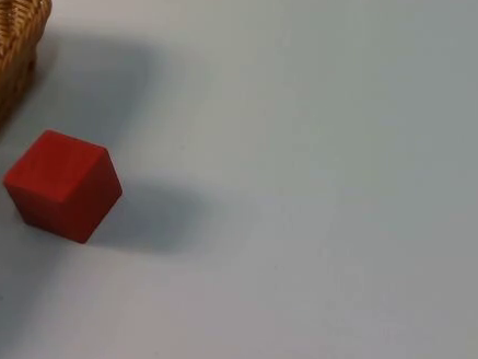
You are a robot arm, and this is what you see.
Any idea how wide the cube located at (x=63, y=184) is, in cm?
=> 6.8 cm
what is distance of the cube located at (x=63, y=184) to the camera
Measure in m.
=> 0.429 m
